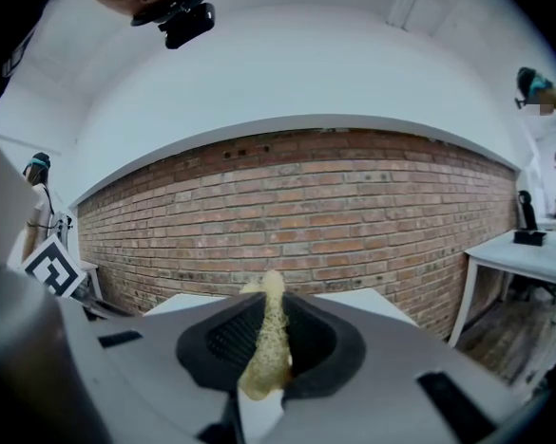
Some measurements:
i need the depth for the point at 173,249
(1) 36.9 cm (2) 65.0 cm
(2)
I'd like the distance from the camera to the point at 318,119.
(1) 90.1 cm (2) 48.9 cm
(2)
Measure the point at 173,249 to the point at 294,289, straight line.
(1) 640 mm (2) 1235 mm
(1)
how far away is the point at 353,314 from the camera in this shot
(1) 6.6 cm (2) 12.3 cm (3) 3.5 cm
(1)
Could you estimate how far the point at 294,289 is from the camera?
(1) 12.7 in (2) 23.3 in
(2)
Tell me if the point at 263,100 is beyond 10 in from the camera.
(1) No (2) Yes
(2)
